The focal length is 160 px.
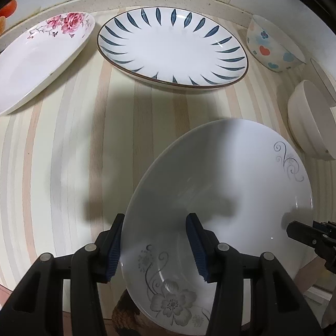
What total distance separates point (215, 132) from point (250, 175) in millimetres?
60

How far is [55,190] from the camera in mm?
134

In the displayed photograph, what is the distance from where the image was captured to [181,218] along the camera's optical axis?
118 millimetres

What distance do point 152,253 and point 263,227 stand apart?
119mm

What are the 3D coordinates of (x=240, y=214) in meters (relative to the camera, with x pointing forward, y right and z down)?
(0.138, 0.071, 0.044)

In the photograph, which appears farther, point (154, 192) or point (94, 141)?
point (94, 141)

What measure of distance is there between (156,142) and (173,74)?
0.304ft

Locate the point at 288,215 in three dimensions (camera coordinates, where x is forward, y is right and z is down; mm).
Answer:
(132, 133, 50)

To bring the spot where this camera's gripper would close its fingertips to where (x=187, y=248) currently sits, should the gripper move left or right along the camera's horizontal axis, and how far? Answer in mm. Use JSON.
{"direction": "right", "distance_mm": 26}

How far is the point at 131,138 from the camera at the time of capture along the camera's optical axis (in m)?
0.153

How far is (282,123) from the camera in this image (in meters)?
0.193

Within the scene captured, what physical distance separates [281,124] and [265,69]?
11.4 centimetres

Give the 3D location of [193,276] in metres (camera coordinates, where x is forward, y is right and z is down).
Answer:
(0.111, 0.024, 0.091)

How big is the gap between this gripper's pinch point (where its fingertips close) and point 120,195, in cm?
4.2

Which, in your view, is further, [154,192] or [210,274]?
[154,192]

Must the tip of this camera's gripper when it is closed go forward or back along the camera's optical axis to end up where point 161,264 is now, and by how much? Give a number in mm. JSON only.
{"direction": "back", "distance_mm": 29}

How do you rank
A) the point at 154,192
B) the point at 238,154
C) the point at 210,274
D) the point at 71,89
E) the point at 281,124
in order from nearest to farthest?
the point at 210,274, the point at 154,192, the point at 238,154, the point at 71,89, the point at 281,124

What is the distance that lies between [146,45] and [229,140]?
0.179 metres

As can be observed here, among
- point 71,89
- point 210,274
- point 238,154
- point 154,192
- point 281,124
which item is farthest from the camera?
point 281,124

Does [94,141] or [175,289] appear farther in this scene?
[94,141]

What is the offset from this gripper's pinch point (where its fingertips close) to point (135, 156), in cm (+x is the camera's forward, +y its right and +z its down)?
(2.3, -2.1, -5.3)

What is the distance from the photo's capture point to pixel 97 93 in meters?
0.154

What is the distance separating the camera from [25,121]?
0.443 ft

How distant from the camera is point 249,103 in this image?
0.605 ft

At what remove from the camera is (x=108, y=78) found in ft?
0.519

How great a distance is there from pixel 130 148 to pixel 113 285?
14.5 centimetres

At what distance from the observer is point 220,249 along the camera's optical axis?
7.0cm
